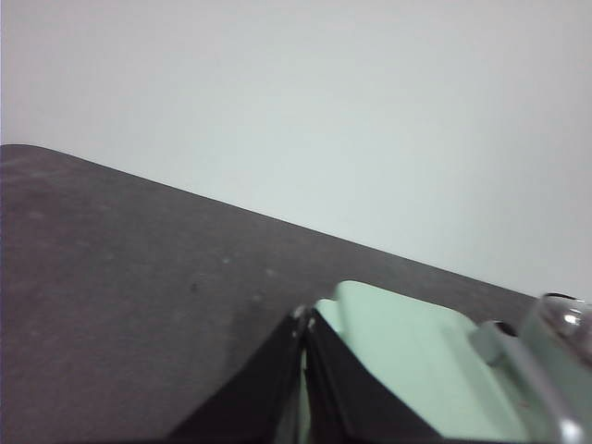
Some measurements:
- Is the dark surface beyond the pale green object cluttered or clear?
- The dark surface is mostly clear.
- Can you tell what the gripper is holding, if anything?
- I can't tell for sure; no clear grasp on an object is visible.
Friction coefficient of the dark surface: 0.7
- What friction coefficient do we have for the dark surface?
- 0.7
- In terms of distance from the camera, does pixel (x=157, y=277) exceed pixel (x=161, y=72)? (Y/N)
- N
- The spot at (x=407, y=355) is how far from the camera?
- approx. 36.1 cm
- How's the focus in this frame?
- Soft and a bit blurry
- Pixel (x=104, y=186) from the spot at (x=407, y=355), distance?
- approx. 50.9 cm
